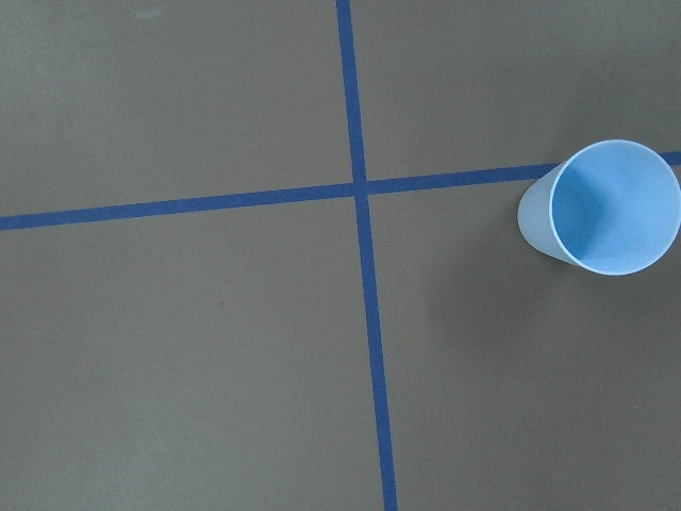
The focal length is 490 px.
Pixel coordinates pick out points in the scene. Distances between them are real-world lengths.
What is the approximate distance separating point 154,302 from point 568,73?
1.158 ft

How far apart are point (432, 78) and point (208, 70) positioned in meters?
0.167

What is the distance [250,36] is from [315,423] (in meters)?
0.294

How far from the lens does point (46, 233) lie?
0.374 metres

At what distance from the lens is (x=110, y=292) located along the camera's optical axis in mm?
375

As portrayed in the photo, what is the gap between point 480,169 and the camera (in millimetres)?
367

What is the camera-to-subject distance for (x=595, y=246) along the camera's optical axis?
0.346 m

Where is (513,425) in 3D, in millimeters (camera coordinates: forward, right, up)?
(374, 131, -127)

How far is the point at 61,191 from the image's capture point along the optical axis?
37.2 centimetres

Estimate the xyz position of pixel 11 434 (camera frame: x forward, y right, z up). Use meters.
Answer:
(0.380, -0.255, -0.137)

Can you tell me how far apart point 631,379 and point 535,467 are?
0.098 metres

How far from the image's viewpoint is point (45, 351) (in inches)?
14.85

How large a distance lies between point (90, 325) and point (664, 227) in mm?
399

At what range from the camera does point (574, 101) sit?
1.196ft

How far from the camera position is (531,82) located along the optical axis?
36.4cm

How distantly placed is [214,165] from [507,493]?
13.11 inches

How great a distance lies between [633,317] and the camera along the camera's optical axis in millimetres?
369

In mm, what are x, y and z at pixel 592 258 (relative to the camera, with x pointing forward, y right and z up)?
(338, 172, 0)
